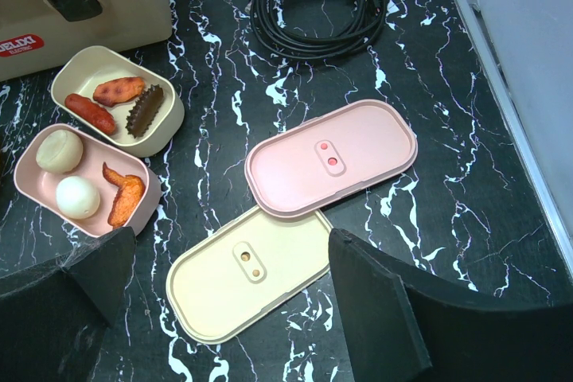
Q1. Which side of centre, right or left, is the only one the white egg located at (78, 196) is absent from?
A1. right

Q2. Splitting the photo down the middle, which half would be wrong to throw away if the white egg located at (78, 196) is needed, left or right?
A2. left

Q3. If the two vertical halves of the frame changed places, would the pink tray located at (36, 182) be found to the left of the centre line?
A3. no

